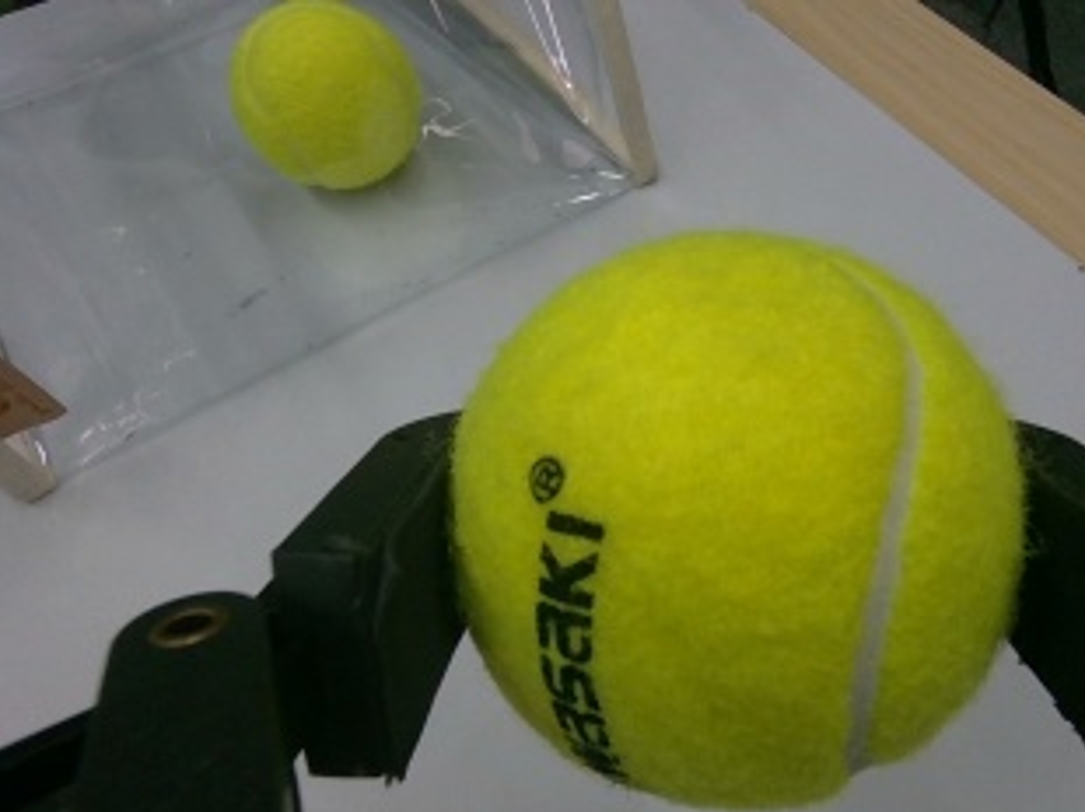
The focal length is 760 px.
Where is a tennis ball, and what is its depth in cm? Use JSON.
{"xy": [736, 481], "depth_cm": 6.5}
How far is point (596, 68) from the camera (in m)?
0.28
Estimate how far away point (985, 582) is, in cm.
7.2
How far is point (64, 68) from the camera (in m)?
0.34
